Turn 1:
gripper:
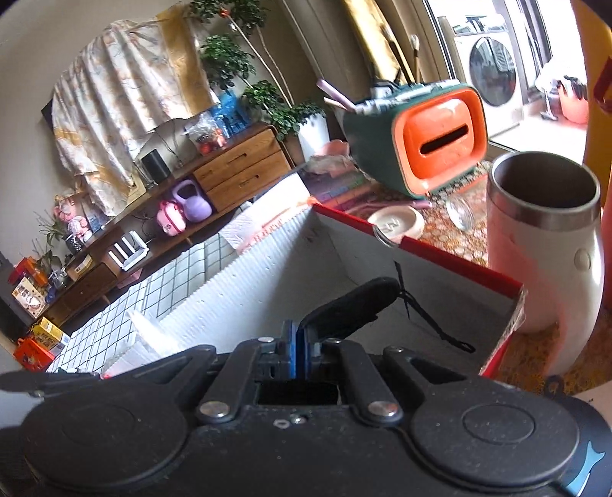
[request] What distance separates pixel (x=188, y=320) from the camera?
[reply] About 25.1 centimeters
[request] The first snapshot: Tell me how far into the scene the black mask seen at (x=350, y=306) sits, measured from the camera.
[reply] About 12.7 centimeters
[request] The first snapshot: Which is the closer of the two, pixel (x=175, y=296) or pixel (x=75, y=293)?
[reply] Pixel (x=175, y=296)
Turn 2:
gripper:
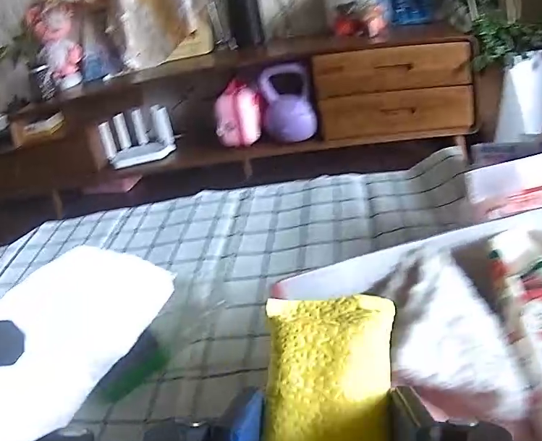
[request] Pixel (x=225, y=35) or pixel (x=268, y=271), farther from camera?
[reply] Pixel (x=225, y=35)
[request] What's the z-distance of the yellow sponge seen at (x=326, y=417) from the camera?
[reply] About 13.4 centimeters
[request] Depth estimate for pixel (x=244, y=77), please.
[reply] About 185.8 centimeters
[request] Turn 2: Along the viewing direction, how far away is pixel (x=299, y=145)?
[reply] About 180.9 centimeters
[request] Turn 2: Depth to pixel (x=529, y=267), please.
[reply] About 32.6 centimeters
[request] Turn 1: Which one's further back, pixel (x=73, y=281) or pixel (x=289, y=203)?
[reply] Pixel (x=73, y=281)
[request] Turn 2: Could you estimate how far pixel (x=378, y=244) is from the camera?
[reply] About 55.3 centimeters
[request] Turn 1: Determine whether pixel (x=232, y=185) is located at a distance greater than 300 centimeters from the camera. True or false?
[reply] False
